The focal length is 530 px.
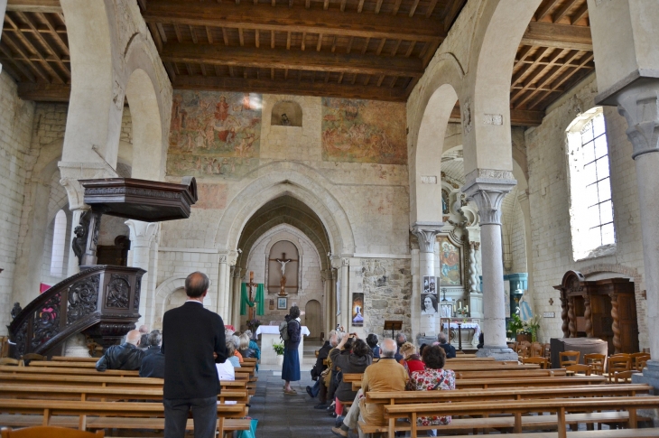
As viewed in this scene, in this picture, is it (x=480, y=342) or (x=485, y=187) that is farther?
(x=480, y=342)

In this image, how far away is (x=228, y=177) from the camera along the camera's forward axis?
14.3 m

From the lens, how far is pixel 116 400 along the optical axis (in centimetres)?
457

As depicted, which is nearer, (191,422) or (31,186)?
(191,422)

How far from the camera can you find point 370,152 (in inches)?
590

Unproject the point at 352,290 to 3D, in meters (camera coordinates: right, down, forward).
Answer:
(0.62, 1.93, 14.32)

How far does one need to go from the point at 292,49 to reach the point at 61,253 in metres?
10.3

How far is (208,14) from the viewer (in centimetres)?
1134

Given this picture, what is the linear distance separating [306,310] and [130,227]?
1436 centimetres

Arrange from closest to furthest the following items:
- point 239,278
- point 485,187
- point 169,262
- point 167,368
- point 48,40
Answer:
point 167,368, point 485,187, point 48,40, point 169,262, point 239,278

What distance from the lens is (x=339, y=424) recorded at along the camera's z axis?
19.7 ft

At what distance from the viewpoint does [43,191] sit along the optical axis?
14.2 meters

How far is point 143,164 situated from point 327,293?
10.2 metres

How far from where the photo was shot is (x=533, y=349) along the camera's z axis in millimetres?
12531

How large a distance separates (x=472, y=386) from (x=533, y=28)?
8516 millimetres

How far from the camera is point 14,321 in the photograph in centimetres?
673

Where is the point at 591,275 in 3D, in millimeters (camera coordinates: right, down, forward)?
(6318, 1370, 12742)

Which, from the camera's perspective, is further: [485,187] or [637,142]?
[485,187]

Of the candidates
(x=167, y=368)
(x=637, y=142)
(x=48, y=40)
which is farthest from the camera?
(x=48, y=40)

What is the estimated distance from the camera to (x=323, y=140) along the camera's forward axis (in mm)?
14891

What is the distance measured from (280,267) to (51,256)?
11.5 meters

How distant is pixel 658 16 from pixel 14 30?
11505 mm

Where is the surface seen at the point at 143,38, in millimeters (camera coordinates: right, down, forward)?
(-3902, -3798, 11125)
